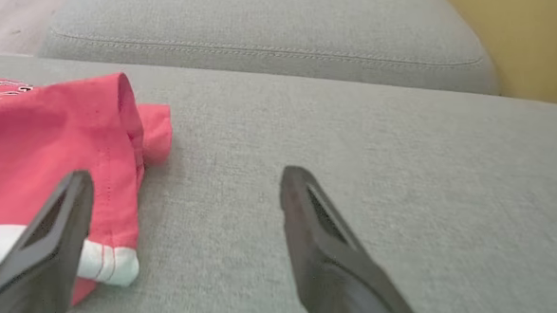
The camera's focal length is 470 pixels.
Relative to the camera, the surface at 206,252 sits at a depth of 8 inches.
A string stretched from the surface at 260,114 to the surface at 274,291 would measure 6 inches.
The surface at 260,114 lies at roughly 12 inches from the camera.
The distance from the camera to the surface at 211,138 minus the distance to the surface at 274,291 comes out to 3 inches.
